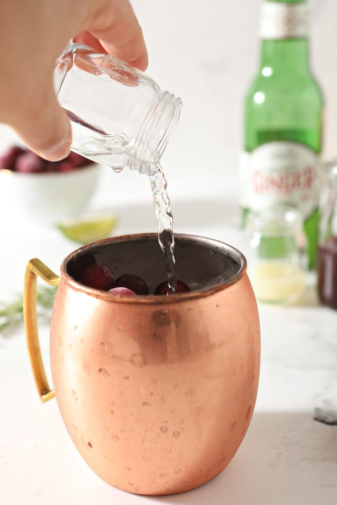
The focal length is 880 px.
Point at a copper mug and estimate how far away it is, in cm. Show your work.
Location: (151, 363)
Opposite edges: (131, 236), (173, 492)
Span in the image = √((173 - 131)² + (492 - 236)²) = 259 px
True span ≈ 10.5 cm
Depth = focal length · true span / span in the image = 880 · 10.5 / 259 = 35.7 cm
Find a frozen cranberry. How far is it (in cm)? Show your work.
Location: (166, 288)
Opposite edges: (154, 289), (188, 287)
Span in the image = √((188 - 154)² + (289 - 287)²) = 34 px
True span ≈ 1.5 cm
Depth = focal length · true span / span in the image = 880 · 1.5 / 34 = 38.8 cm
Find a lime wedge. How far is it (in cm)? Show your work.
Location: (88, 228)
Opposite edges: (59, 229), (115, 224)
Span in the image = √((115 - 59)² + (229 - 224)²) = 56 px
True span ≈ 4.5 cm
Depth = focal length · true span / span in the image = 880 · 4.5 / 56 = 70.7 cm
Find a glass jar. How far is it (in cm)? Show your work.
Location: (114, 109)
Opposite edges: (60, 55), (161, 157)
Span in the image = √((161 - 60)² + (157 - 55)²) = 144 px
True span ≈ 6.5 cm
Depth = focal length · true span / span in the image = 880 · 6.5 / 144 = 39.7 cm
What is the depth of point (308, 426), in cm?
43.3
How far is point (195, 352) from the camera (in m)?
0.34
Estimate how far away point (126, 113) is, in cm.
39.7
